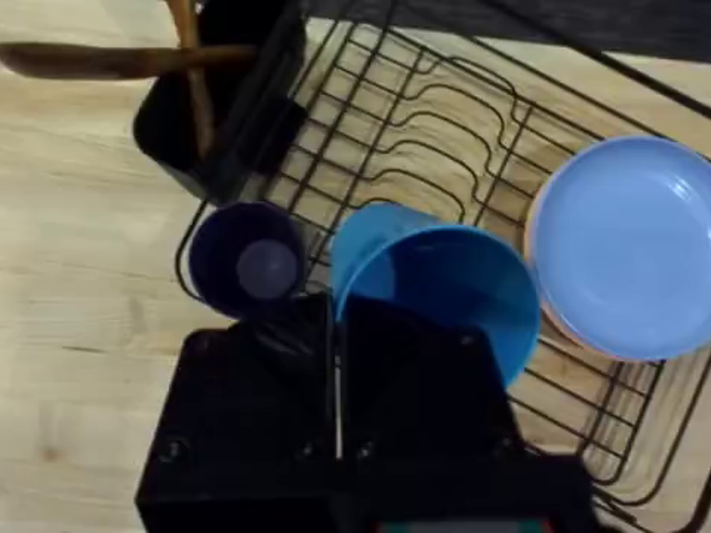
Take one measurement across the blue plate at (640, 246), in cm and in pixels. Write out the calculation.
Actual size ≈ 17.8 cm
Edge pixels: (622, 137), (658, 358)
Apparent size = √((658 − 622)² + (358 − 137)²) = 224 px
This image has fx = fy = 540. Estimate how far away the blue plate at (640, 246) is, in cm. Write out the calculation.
Distance from the camera = focal length × actual size / apparent size = 540 × 17.8 / 224 = 42.9 cm
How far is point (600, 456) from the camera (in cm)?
45.8
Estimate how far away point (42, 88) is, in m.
0.47
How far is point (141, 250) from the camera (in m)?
0.46
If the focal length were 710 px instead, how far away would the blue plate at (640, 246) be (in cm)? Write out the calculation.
Distance from the camera = focal length × actual size / apparent size = 710 × 17.8 / 224 = 56.4 cm
